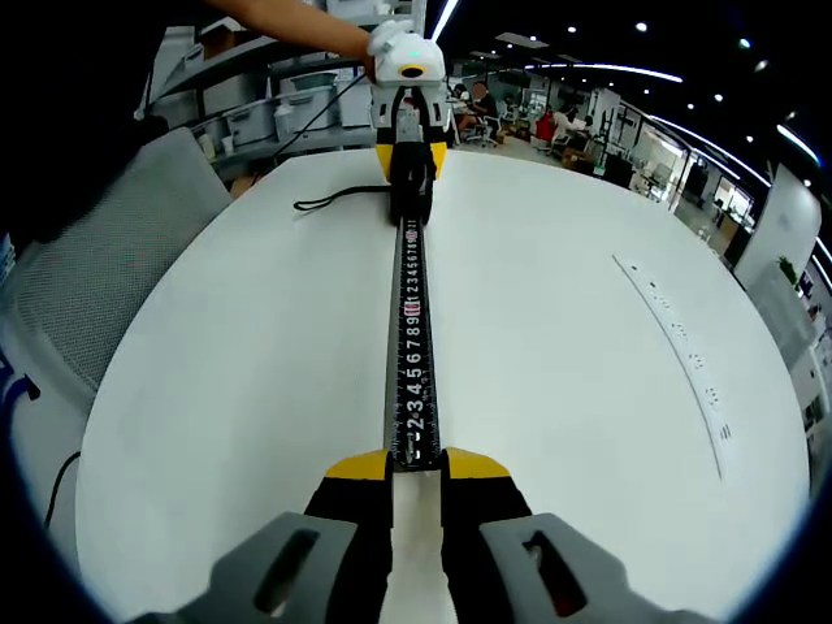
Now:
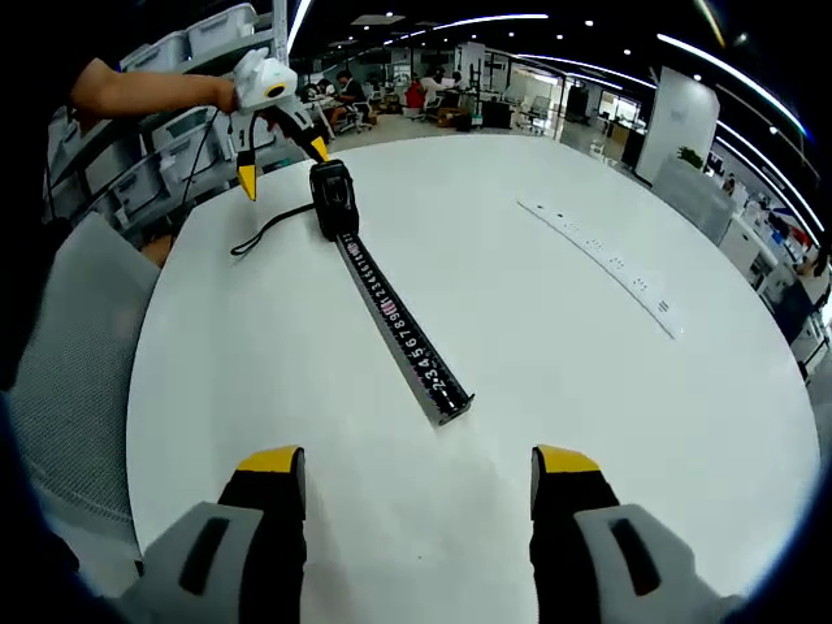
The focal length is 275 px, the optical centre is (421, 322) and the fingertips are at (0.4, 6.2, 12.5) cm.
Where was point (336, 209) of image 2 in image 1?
[407, 190]
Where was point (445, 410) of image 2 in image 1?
[403, 458]
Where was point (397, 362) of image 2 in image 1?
[387, 372]
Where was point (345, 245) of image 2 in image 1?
[405, 229]
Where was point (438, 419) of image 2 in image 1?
[391, 465]
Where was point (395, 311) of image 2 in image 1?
[417, 315]
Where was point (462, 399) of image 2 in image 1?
[432, 455]
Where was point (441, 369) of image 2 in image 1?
[429, 406]
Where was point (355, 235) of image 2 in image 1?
[420, 224]
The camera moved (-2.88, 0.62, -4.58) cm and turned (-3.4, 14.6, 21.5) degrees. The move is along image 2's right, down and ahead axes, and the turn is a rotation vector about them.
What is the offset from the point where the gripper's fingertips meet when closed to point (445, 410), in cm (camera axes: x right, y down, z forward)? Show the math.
Match in image 1: (403, 458)
Lens distortion: small
Without the rotation = (403, 458) rotated by (3.4, -14.6, -21.5) degrees = (383, 452)
Disparity in x = 383 − 445 = -62 px
Pixels from centre = 383 − 421 = -38 px
Depth = (focal length × move right − pixels from centre × move ahead) ÷ disparity = (275 × (-2.88) − (-38) × (-4.58)) ÷ (-62) = (-792 − 174.04) ÷ (-62) = -966.04 ÷ (-62) = 15.6 cm
Right of the camera ≈ 1.4 cm
Down from the camera ≈ 5.2 cm
Offset = (right, down, depth) − fingertips = (1.4, 5.2, 15.6) − (0.4, 6.2, 12.5) = (1.0, -1.0, 3.1) cm
Between the fingers? no
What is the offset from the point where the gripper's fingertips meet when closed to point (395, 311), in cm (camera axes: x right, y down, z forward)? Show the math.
Match in image 1: (417, 315)
Lens distortion: small
Without the rotation = (417, 315) rotated by (3.4, -14.6, -21.5) degrees = (341, 314)
Disparity in x = 341 − 395 = -54 px
Pixels from centre = 341 − 421 = -80 px
Depth = (focal length × move right − pixels from centre × move ahead) ÷ disparity = (275 × (-2.88) − (-80) × (-4.58)) ÷ (-54) = (-792 − 366.4) ÷ (-54) = -1158.4 ÷ (-54) = 21.5 cm
Right of the camera = (x − centre x) × depth ÷ focal length = (395 − 421) × 21.5 ÷ 275 = -2.0 cm
Down from the camera = (y − centre y) × depth ÷ focal length = (311 − 322) × 21.5 ÷ 275 = -0.9 cm
Offset = (right, down, depth) − fingertips = (-2.0, -0.9, 21.5) − (0.4, 6.2, 12.5) = (-2.4, -7.1, 9.0) cm
Between the fingers? no
